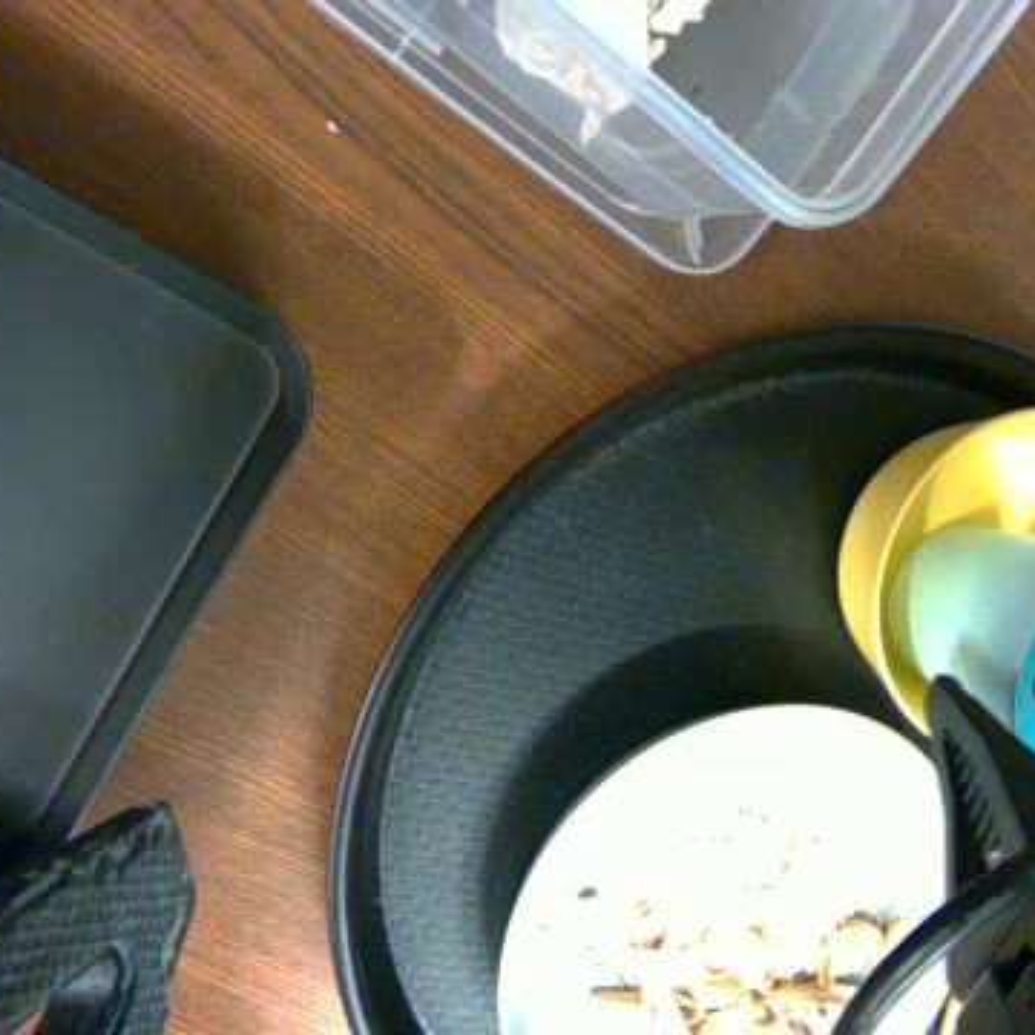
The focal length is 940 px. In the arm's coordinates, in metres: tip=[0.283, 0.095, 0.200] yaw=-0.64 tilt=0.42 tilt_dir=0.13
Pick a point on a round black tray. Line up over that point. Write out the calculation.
Round black tray: at (625, 613)
Spot straight below the gripper: (439, 518)
Offset right in the picture ~ 0.061 m
Offset up in the picture ~ -0.035 m
Picture right, in the arm's axes = (cos(yaw), sin(yaw)) = (cos(-0.64), sin(-0.64)) = (0.802, -0.597)
Picture up, in the arm's axes = (-sin(yaw), cos(yaw)) = (0.597, 0.802)
Move = offset right * picture right + offset up * picture up = 0.061 * (0.802, -0.597) + (-0.035) * (0.597, 0.802) = (0.028, -0.064) m
Goal = tip + move = (0.283, 0.095) + (0.028, -0.064) = (0.311, 0.031) m
Distance to move = sqrt(0.028**2 + (-0.064)**2) = 0.070 m
Lined up already (within 0.02 m)? 0.070 >= 0.02, so no
